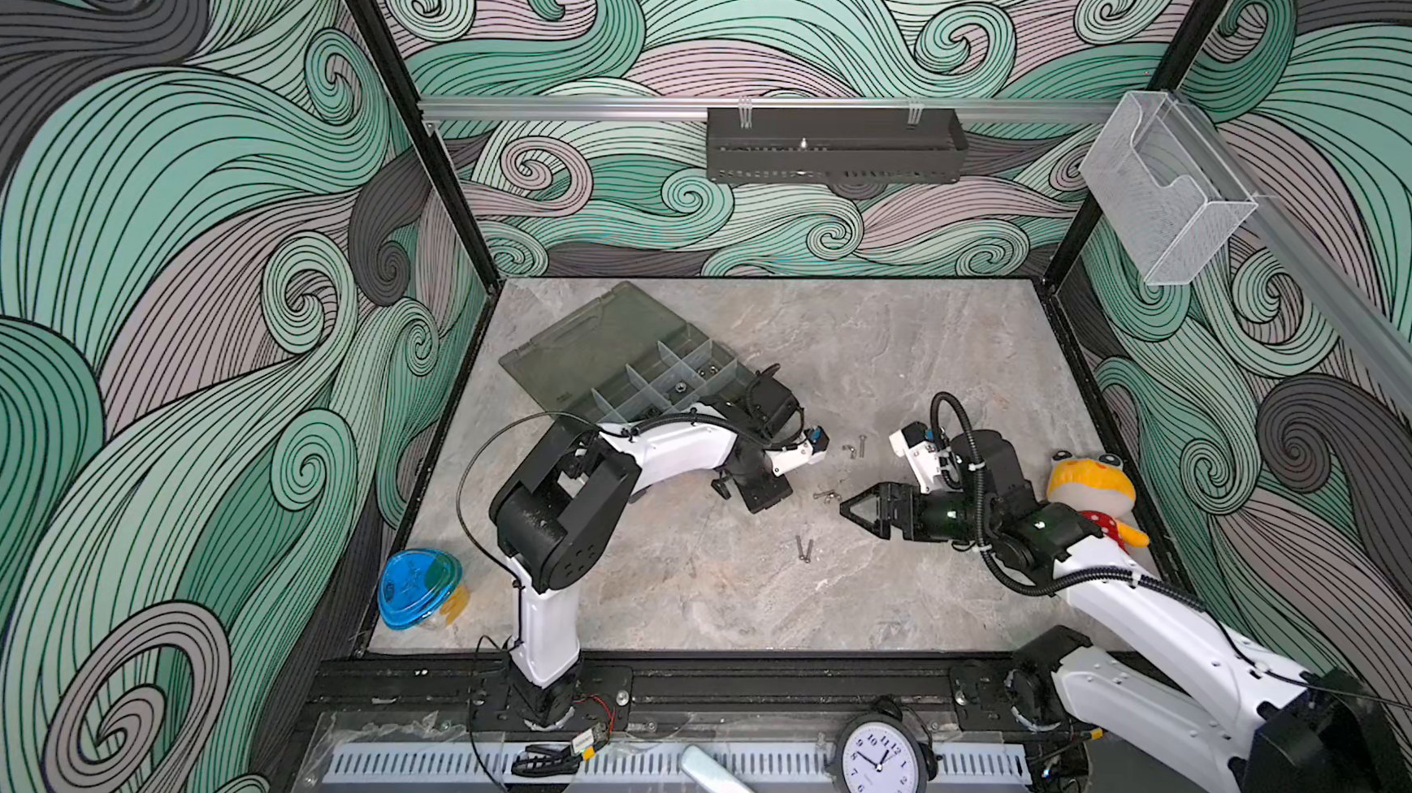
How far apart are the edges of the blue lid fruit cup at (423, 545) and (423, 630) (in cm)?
9.9
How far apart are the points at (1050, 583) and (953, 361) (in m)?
0.567
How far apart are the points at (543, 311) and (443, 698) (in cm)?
66.6
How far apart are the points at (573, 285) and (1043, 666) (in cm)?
100.7
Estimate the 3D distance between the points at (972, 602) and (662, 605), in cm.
43.7
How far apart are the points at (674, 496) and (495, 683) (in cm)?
33.3
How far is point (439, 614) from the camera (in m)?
0.778
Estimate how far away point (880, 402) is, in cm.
104.7
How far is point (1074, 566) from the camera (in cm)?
55.2
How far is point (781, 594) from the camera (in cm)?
83.9
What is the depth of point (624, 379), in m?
1.046
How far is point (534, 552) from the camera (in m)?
0.491
